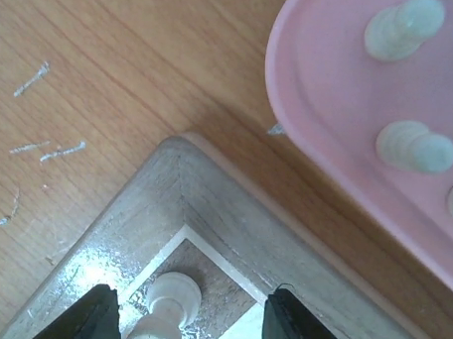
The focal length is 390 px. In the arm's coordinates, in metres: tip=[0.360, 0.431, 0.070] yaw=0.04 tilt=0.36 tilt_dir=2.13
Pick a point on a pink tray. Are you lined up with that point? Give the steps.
Pink tray: at (334, 96)
Where the gripper would land: (210, 266)
Offset right in the picture ≈ 0.037 m
Offset up in the picture ≈ 0.054 m
Picture right, in the arm's axes = (cos(yaw), sin(yaw)) = (cos(0.04), sin(0.04)) = (0.999, 0.040)
Picture up, in the arm's axes = (-sin(yaw), cos(yaw)) = (-0.040, 0.999)
Move = offset right × picture right + offset up × picture up = 0.037 × (0.999, 0.040) + 0.054 × (-0.040, 0.999) = (0.035, 0.055) m
New position = tip + move = (0.360, 0.431) + (0.035, 0.055) = (0.395, 0.486) m
Length of the move = √(0.035² + 0.055²) = 0.065 m
Lined up (within 0.02 m)? 0.065 ≥ 0.02, so no
